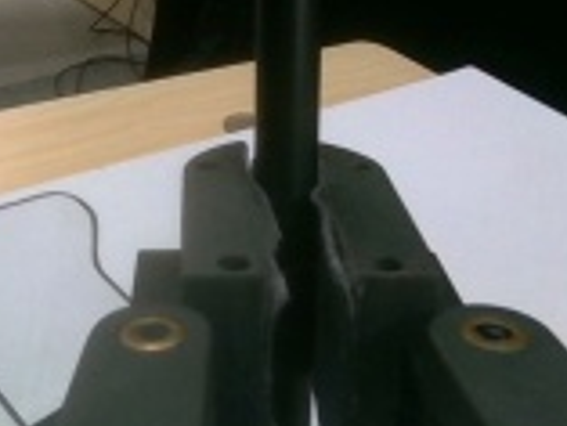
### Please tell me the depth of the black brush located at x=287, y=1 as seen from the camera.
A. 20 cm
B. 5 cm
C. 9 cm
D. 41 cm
C.

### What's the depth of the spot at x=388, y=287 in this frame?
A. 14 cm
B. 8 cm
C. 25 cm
B.

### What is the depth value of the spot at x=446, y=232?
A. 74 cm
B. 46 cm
B.

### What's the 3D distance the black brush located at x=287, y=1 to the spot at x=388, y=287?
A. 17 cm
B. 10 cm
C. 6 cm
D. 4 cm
D.

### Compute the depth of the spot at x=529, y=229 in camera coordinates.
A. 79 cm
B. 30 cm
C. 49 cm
C.

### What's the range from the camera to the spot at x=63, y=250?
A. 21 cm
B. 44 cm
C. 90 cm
A.

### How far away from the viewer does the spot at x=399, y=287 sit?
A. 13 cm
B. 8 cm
B.

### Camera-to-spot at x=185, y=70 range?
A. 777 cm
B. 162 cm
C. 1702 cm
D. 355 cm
B.

